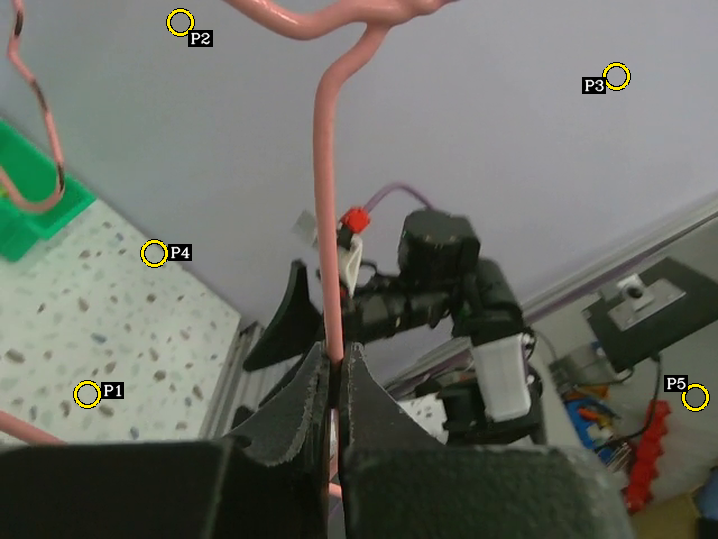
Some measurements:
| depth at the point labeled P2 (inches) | 23.5 |
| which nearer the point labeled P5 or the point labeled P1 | point labeled P1 |
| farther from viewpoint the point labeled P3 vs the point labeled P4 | point labeled P4 |
